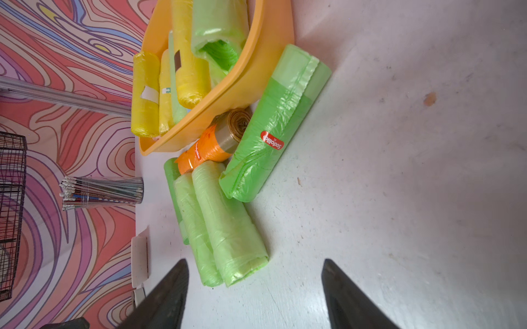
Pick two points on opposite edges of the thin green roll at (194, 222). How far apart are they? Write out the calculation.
True size ≈ 14.7 cm
Edges: (180, 176), (213, 286)
Apparent size = sqrt((213 - 180)^2 + (286 - 176)^2) = 115 px
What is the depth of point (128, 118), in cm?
77.5
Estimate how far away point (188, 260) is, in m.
0.356
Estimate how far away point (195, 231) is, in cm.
24.8
